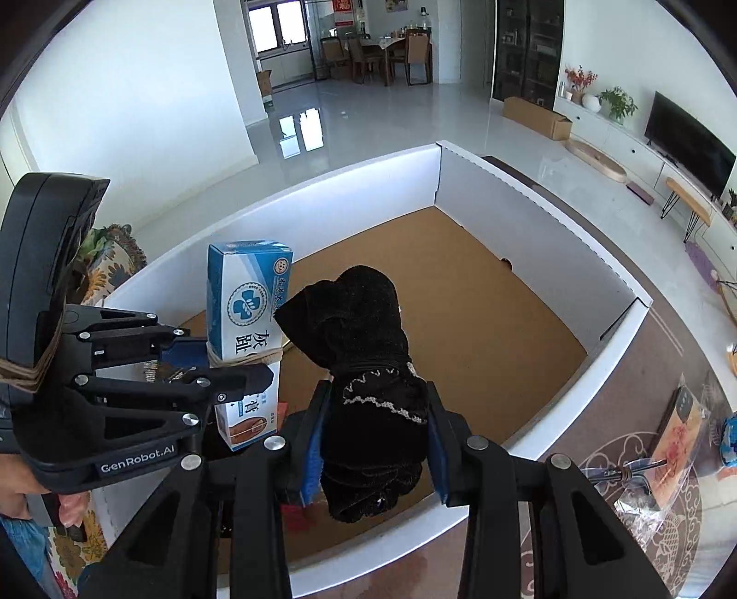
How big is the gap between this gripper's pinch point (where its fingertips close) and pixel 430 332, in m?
0.196

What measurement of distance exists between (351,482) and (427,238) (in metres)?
0.357

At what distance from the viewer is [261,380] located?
0.169 m

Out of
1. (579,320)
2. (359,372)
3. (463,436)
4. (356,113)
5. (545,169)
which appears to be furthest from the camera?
(356,113)

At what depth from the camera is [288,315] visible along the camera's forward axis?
0.141 meters

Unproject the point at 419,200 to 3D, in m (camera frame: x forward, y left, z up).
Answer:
(0.404, -0.065, 0.170)

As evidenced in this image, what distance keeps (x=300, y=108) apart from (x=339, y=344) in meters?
3.850

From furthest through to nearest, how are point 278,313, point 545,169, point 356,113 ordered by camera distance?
point 356,113 > point 545,169 > point 278,313

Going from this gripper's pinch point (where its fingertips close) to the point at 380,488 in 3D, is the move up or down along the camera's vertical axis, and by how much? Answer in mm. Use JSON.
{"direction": "down", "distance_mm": 32}

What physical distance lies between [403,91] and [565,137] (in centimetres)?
218.8

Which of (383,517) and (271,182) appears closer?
(383,517)

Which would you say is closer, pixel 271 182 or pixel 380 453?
pixel 380 453

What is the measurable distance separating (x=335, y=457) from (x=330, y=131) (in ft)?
8.847

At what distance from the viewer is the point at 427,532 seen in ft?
0.369

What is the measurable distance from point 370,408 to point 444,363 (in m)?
0.209

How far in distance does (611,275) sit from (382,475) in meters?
0.278

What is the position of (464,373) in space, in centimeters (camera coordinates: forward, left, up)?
(28.6, -9.3, -6.5)

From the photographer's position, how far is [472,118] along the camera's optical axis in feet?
7.255

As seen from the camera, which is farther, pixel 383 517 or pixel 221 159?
pixel 221 159

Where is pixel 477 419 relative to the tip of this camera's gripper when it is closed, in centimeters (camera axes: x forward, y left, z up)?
(12.8, -10.0, -7.1)

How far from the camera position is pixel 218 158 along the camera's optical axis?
176.0 centimetres

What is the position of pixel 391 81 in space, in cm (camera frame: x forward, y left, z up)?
(322.6, -22.4, 349.0)

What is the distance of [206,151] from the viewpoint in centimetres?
165.6

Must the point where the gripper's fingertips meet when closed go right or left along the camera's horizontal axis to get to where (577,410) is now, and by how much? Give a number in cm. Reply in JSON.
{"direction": "right", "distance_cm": 12.8}

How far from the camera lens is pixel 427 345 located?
1.007 feet

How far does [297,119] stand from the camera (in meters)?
2.522

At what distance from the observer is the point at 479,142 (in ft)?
6.125
